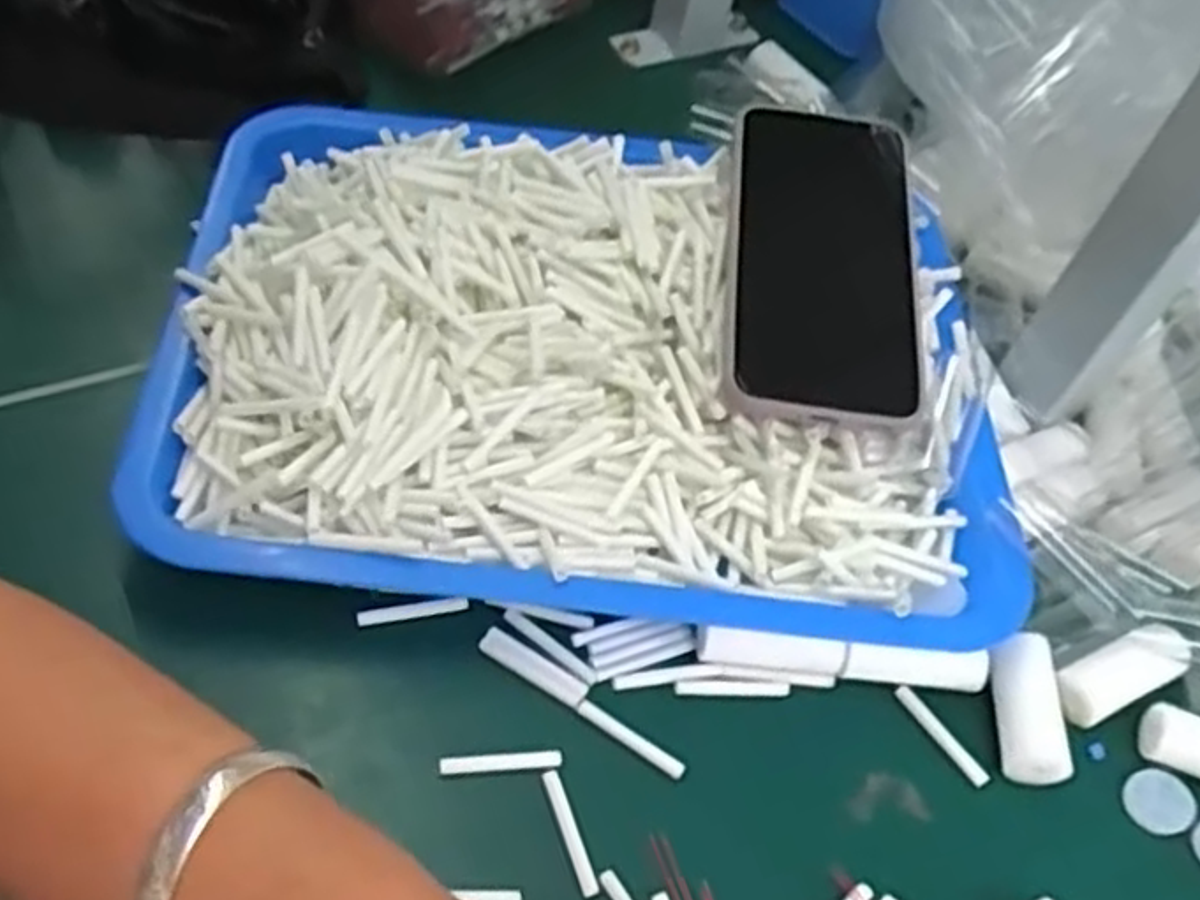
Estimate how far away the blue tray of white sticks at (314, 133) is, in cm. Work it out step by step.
Opposite edges: (115, 461), (1032, 566)
Actual size ≈ 37.7 cm
Apparent size = √((1032 − 115)² + (566 − 461)²) = 923 px
Focal length ≈ 1100 px
Depth = focal length × actual size ÷ apparent size = 1100 × 37.7 ÷ 923 = 44.9 cm
